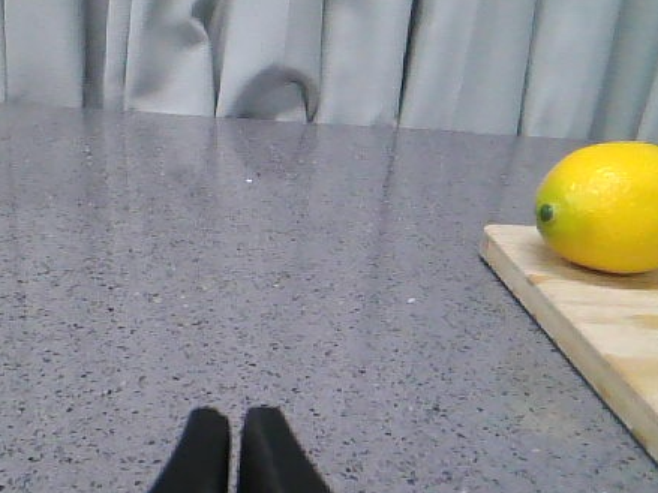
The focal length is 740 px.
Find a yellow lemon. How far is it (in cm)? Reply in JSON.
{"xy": [621, 206], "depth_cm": 34.4}
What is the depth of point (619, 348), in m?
0.30
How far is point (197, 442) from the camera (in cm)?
9.8
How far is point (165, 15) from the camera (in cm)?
69.5
